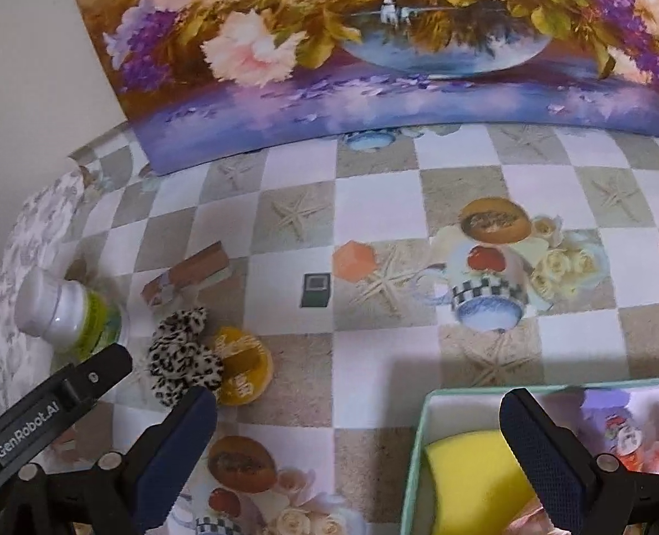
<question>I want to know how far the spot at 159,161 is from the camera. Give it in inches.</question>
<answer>12.7 inches</answer>
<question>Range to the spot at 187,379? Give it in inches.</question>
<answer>7.4 inches</answer>
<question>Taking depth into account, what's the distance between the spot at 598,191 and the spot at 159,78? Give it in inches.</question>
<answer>15.4 inches</answer>
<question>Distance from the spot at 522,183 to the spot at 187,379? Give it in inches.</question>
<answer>10.8 inches</answer>
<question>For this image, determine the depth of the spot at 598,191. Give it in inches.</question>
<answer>8.1 inches</answer>
